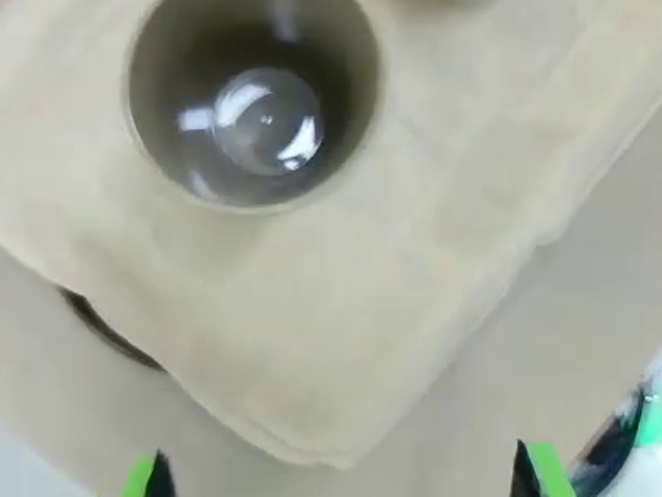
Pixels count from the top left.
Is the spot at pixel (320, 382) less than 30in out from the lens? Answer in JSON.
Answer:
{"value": true}
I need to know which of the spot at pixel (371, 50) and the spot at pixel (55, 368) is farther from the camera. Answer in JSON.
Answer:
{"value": "spot at pixel (55, 368)"}
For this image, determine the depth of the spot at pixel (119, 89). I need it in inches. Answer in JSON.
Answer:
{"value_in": 13.5}
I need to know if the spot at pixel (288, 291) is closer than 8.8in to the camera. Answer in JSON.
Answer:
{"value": false}
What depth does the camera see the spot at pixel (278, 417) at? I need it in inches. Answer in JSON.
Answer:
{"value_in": 14.1}
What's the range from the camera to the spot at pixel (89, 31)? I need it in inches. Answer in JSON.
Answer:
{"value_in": 13.2}
